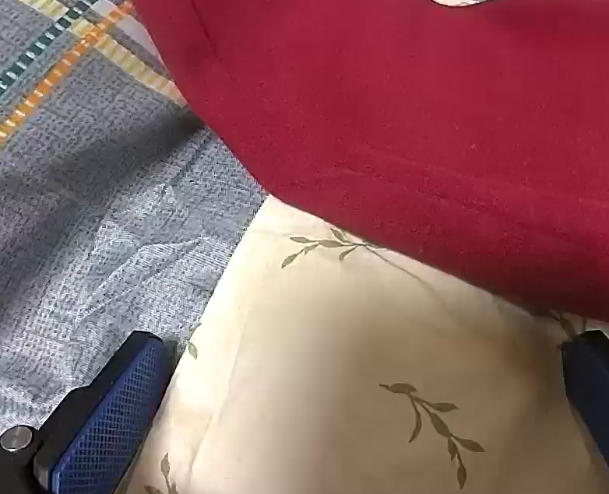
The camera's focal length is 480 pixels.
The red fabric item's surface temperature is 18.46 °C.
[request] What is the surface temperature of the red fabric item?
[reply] 18.46 °C
[request] What's the depth of the cream leaf-print pillow at (330, 446) in this frame (metres)? Roughly is fine.
[reply] 0.09 m
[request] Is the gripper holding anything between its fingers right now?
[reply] No, its fingers are apart with nothing gripped.
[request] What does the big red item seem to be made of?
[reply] Soft fabric, possibly fleece.
[request] Compared with pixel (107, 390), is pixel (168, 341) farther from the camera? Answer yes or no.
[reply] yes
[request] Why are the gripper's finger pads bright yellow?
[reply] They aren't yellow; they're dark blue.
